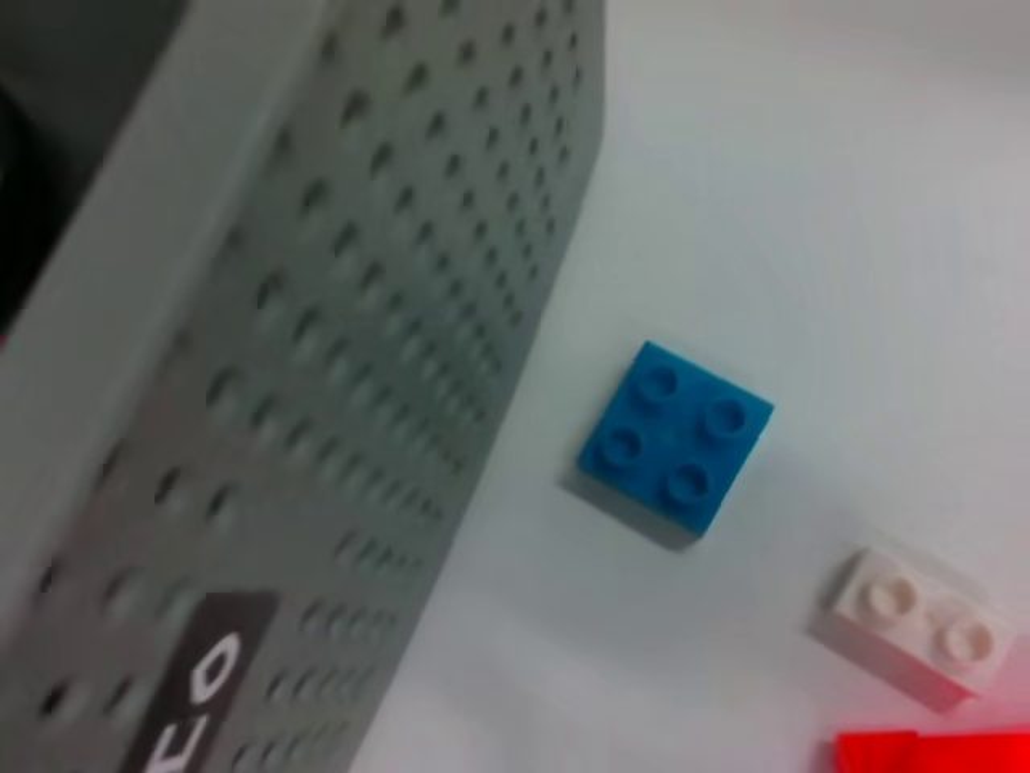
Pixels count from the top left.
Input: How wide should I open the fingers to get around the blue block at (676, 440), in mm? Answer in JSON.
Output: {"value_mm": 30}
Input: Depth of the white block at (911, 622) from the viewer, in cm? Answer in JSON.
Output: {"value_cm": 19.3}
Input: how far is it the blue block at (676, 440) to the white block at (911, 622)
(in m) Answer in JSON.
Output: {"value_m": 0.057}
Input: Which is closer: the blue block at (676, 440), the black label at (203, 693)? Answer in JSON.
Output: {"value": "black label"}
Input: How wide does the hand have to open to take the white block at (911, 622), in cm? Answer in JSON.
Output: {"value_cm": 1.6}
